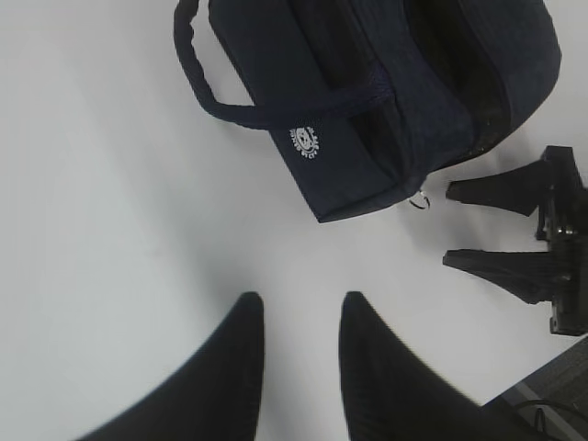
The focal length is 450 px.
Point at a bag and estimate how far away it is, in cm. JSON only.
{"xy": [377, 94], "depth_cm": 23.2}
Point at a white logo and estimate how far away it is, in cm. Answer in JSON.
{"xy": [305, 140], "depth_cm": 35.0}
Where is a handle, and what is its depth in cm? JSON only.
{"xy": [347, 101], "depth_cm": 23.6}
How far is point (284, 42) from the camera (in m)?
0.31
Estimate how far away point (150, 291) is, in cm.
38.2
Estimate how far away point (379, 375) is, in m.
0.08
